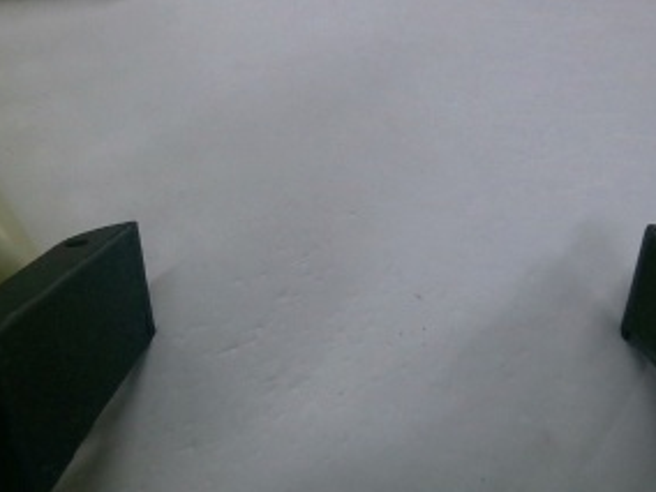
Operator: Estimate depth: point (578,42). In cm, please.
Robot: Around 12.7 centimeters.
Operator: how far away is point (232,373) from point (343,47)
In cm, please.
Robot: About 8.4 centimeters.
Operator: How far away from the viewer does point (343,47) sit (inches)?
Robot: 5.0 inches, roughly.
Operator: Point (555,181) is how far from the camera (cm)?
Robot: The camera is 11.0 centimeters from point (555,181).
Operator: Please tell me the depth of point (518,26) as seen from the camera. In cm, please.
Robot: Around 13.0 centimeters.
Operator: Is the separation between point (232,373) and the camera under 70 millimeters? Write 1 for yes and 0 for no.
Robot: 0
